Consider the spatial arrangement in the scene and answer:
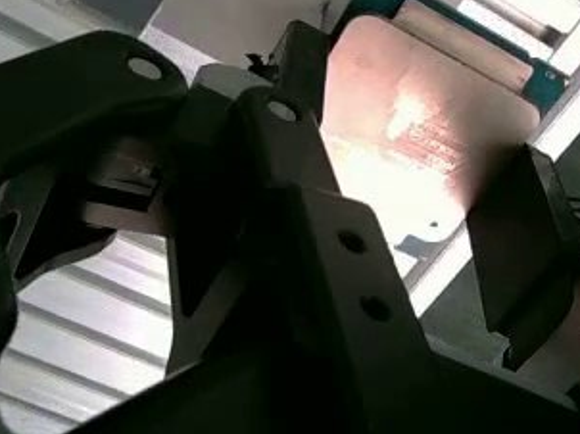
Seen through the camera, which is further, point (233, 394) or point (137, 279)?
point (137, 279)

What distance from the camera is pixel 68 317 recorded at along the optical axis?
1.462 ft

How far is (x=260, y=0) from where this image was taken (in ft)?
1.043

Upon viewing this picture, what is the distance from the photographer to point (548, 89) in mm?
138

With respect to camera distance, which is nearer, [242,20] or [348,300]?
[348,300]

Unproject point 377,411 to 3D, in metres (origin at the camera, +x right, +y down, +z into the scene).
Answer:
(0.008, 0.017, 0.067)

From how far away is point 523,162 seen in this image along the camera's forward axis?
14.2 cm

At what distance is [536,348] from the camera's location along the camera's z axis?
0.117 m

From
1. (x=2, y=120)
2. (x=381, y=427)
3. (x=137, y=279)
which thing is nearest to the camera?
(x=381, y=427)

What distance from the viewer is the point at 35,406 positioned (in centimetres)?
49.1

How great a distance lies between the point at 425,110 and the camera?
0.460 ft

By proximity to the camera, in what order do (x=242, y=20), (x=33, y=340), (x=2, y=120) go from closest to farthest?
(x=2, y=120), (x=242, y=20), (x=33, y=340)

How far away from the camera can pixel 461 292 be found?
1.551 metres

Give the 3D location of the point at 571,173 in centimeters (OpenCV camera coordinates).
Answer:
(51.0, -7.8, 133.9)

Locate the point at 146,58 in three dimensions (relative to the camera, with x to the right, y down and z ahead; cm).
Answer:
(-2.0, -2.3, 11.0)

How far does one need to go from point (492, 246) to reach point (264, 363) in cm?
7.6

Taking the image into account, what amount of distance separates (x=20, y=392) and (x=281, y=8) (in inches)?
11.85

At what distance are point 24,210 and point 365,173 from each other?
7.2 cm

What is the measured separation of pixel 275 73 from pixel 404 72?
0.023 meters

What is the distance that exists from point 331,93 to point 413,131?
0.70 inches

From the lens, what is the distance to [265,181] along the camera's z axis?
94 mm

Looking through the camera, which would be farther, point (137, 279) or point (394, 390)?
point (137, 279)

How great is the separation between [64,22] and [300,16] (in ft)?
0.346
